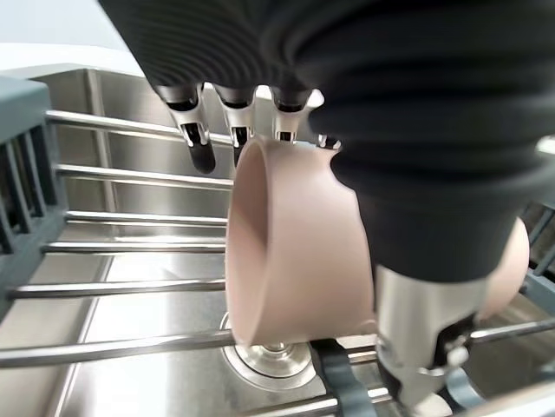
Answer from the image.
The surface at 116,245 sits 0.17 m from the camera.
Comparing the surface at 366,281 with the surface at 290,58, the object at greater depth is the surface at 366,281.
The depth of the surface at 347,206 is 0.10 m.
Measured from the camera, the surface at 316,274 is 0.10 m away.
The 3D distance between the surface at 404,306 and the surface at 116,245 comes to 0.16 m.
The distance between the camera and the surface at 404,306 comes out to 0.06 m.
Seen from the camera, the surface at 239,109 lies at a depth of 0.15 m.
